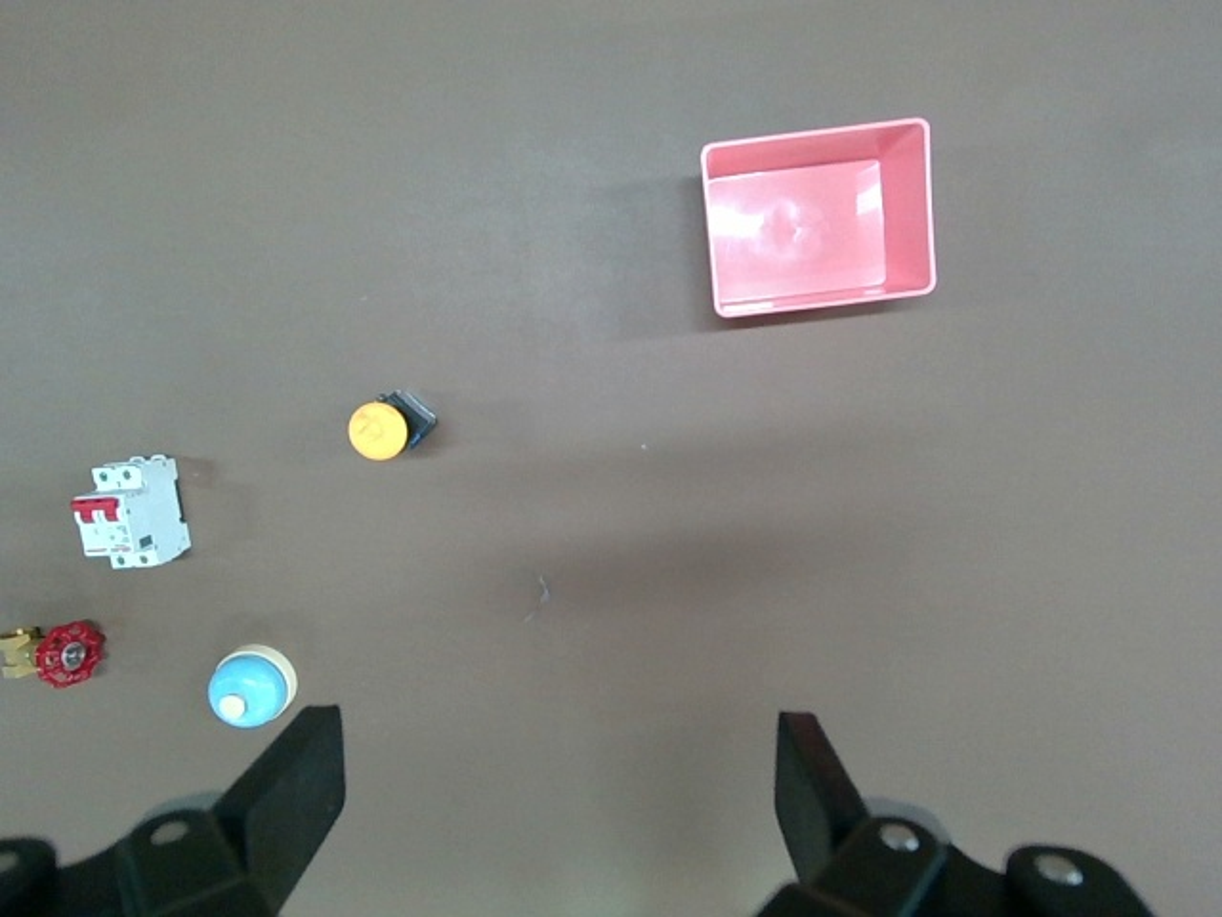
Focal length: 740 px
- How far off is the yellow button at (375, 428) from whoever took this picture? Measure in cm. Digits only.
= 48.9
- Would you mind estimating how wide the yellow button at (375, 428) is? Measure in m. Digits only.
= 0.039
